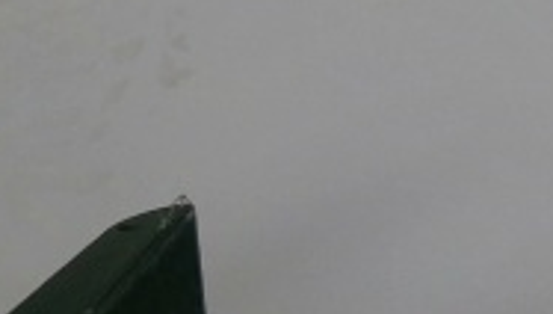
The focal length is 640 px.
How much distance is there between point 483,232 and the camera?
184 mm

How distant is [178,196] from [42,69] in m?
0.10

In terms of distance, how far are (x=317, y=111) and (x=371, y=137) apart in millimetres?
24

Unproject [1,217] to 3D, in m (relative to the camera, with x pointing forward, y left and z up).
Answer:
(0.224, 0.086, -0.020)

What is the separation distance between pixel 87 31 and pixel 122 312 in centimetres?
23.6

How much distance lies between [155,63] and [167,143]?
48 millimetres

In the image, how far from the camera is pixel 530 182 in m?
0.19

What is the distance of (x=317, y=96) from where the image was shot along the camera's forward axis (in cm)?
24.0

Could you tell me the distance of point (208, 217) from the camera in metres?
0.21

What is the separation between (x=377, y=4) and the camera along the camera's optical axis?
0.28 m

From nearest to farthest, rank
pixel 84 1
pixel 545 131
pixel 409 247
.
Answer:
1. pixel 409 247
2. pixel 545 131
3. pixel 84 1

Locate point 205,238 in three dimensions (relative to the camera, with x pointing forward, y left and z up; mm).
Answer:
(203, 21, -25)

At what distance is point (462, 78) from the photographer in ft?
0.77

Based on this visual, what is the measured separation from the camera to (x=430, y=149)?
0.694 ft

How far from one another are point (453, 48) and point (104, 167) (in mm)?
135

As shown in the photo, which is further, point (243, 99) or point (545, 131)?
point (243, 99)

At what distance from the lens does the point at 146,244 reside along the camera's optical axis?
8.7 centimetres

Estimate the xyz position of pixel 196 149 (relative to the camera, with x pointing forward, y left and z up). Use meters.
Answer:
(0.231, 0.026, 0.002)

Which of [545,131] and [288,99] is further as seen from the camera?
[288,99]

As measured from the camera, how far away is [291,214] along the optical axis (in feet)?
0.67

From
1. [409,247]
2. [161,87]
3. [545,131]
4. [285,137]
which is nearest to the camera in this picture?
[409,247]

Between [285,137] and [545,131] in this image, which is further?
[285,137]

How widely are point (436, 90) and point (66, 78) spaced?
0.14 meters
